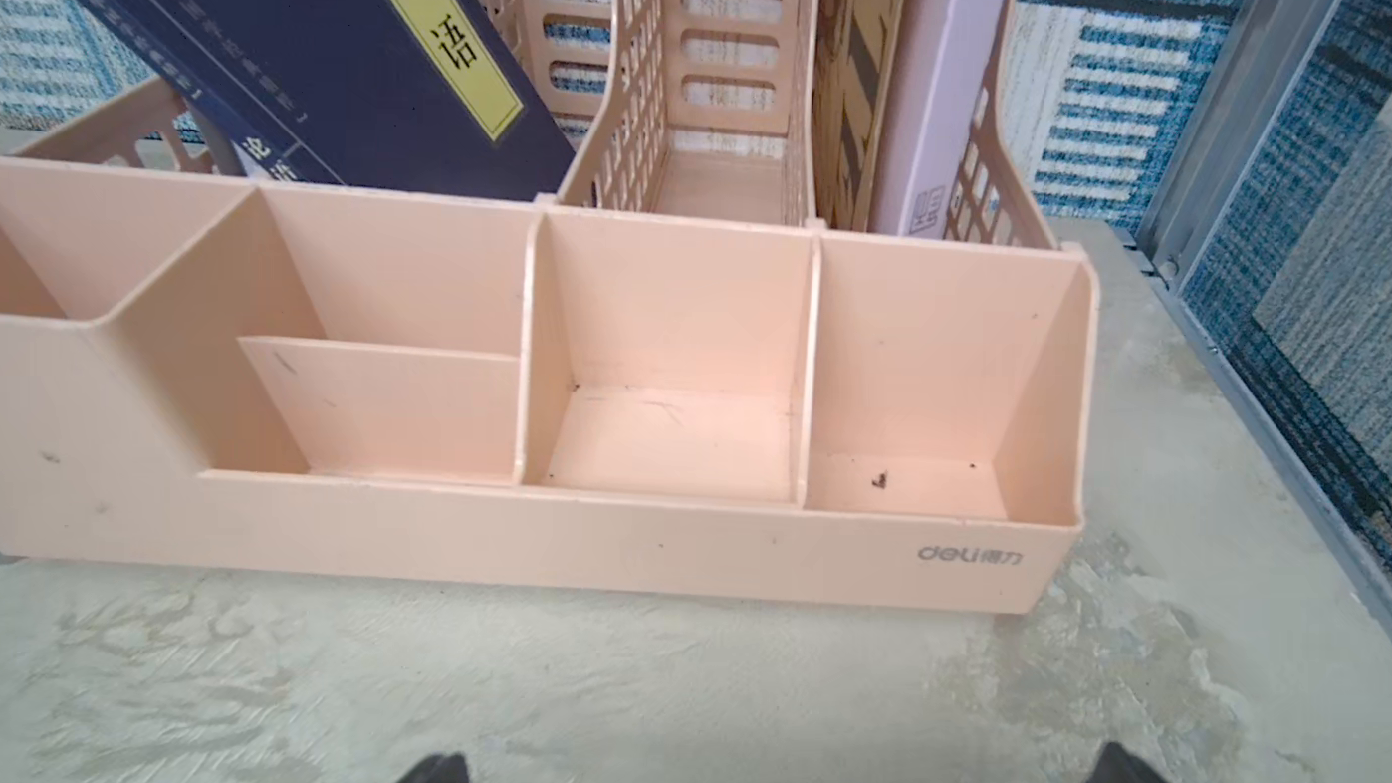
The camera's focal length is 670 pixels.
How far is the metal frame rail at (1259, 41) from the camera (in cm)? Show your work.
True size ≈ 4.3 cm
Edges: (1232, 28), (1303, 63)
Size in the image = √((1303 - 1232)² + (63 - 28)²) = 79 px
Depth = focal length × true size / size in the image = 670 × 4.3 / 79 = 36.5 cm
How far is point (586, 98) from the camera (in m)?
0.42
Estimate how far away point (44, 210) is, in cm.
19.3
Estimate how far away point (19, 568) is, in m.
0.21
